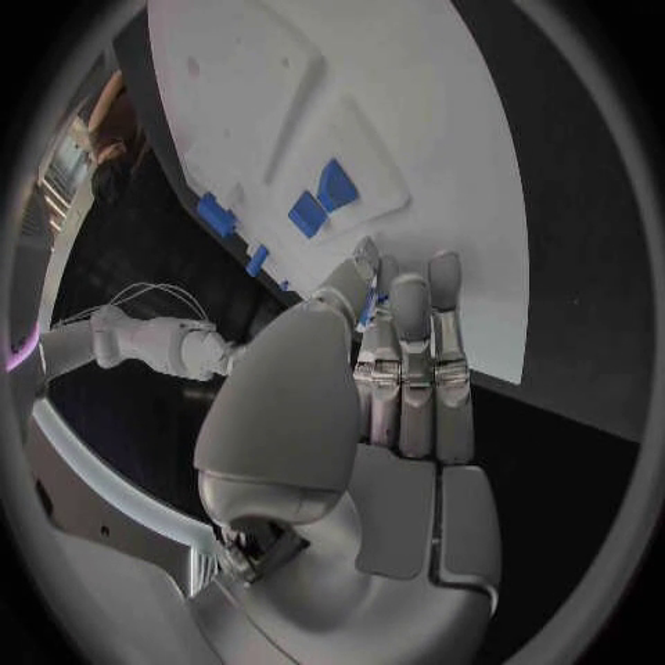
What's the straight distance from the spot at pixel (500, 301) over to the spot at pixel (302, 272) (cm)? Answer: approx 22.9 cm
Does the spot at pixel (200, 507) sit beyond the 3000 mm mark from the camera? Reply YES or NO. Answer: NO.
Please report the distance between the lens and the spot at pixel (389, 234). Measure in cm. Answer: Its depth is about 11.1 cm.
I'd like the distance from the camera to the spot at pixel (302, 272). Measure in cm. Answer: 25.5 cm.
